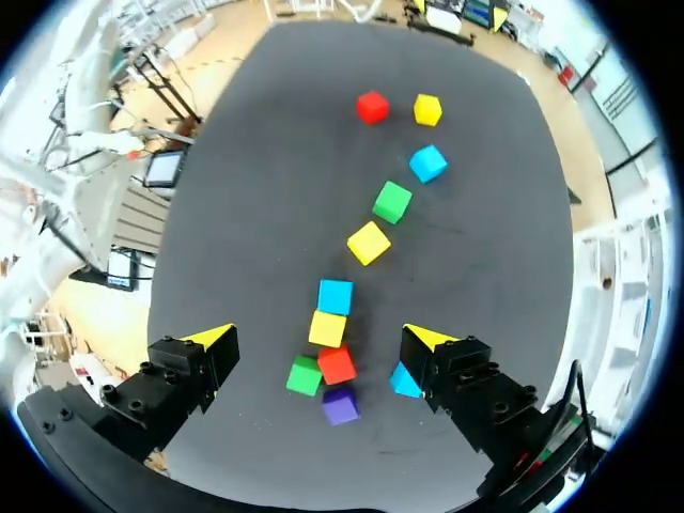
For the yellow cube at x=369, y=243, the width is 3.3 cm.
